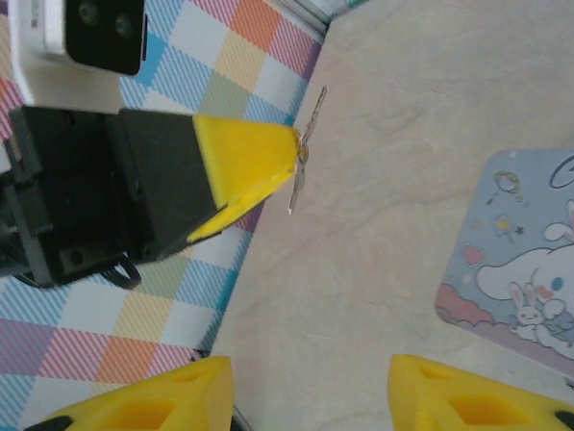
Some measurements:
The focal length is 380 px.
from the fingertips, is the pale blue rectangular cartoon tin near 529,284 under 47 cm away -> Yes
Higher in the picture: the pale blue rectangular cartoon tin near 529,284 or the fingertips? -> The pale blue rectangular cartoon tin near 529,284
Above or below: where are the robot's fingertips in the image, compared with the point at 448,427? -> Above
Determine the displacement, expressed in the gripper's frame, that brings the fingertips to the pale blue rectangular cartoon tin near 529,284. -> Right by 13.4 cm; down by 5.5 cm; forward by 12.2 cm
